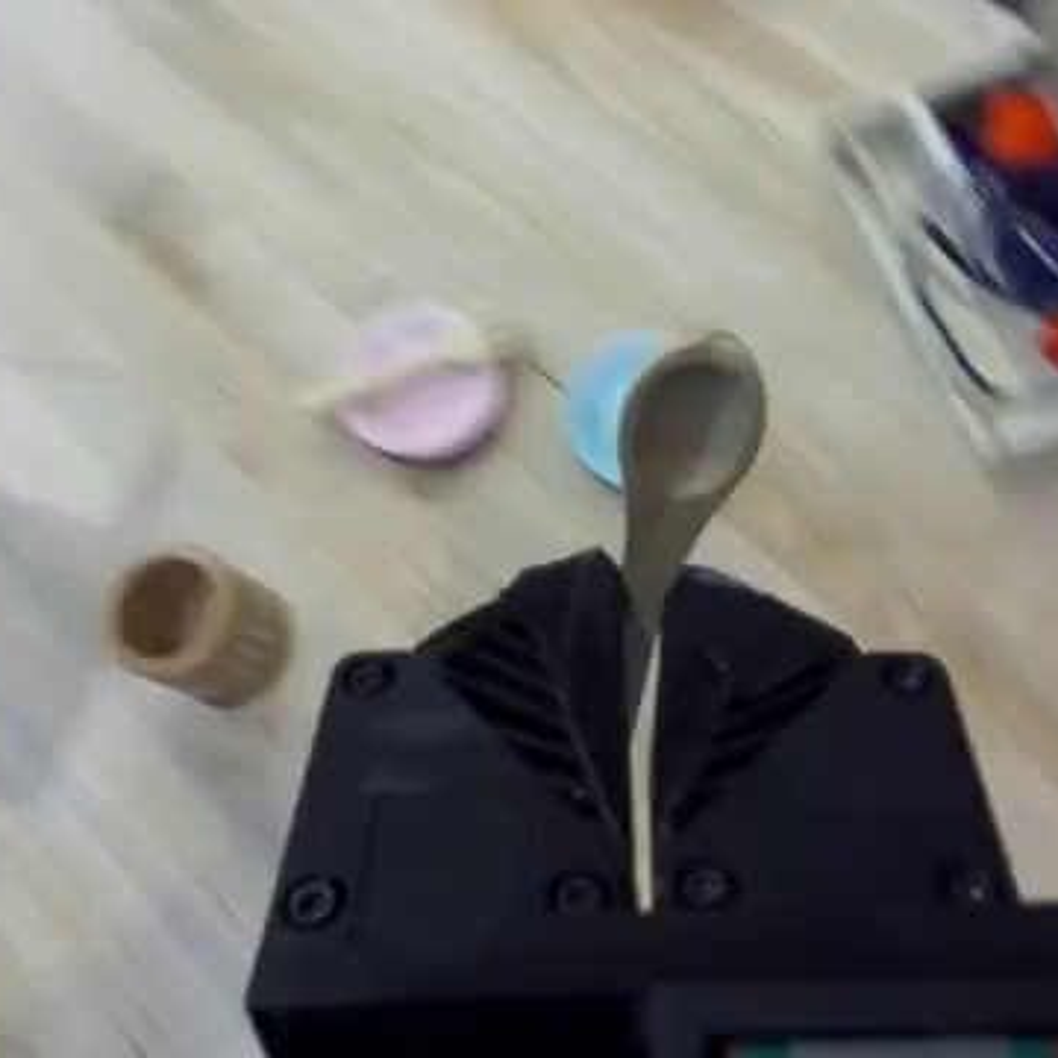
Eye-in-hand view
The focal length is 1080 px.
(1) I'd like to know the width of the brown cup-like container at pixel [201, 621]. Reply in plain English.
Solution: The span of the brown cup-like container at pixel [201, 621] from edge to edge is 0.055 m.
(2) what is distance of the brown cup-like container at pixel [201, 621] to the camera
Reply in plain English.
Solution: By my estimate, the brown cup-like container at pixel [201, 621] is 0.494 m from the camera.
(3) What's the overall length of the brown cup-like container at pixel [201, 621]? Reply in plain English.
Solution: The actual length of the brown cup-like container at pixel [201, 621] is close to 0.080 m.
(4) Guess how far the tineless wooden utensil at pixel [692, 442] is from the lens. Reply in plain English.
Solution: The tineless wooden utensil at pixel [692, 442] is at a depth of 0.188 m.
